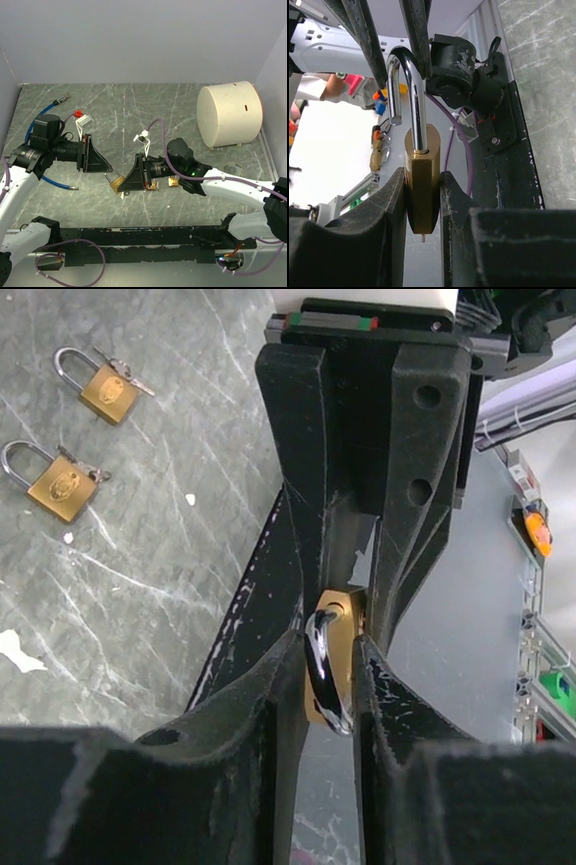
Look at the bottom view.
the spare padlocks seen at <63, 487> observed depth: 0.347 metres
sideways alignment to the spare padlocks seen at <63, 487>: 0.188 metres to the left
